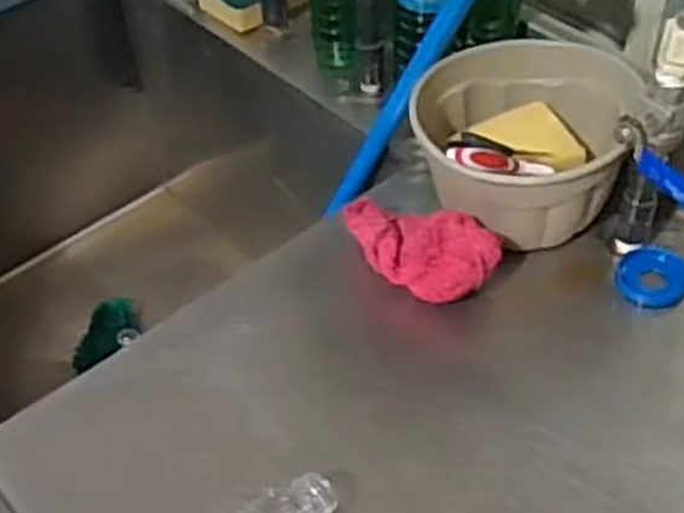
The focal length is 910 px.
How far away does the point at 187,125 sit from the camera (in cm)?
131.8

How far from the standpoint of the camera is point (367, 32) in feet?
2.882

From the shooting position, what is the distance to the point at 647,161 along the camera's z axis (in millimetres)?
626

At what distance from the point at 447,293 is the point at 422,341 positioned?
0.045 m

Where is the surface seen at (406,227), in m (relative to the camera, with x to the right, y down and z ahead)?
(0.050, -0.020, 0.714)

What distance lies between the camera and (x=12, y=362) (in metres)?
1.195

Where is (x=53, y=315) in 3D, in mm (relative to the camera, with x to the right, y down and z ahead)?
(-387, 83, 1226)

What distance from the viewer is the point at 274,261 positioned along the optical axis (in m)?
0.784

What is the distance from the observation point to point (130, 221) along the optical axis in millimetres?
1309

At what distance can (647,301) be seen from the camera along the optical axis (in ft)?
2.331

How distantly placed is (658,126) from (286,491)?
360 mm

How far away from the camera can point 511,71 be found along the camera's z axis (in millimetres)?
799

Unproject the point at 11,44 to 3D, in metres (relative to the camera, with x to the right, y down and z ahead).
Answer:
(-0.407, -0.257, 1.156)

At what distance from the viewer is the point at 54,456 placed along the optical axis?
2.110ft
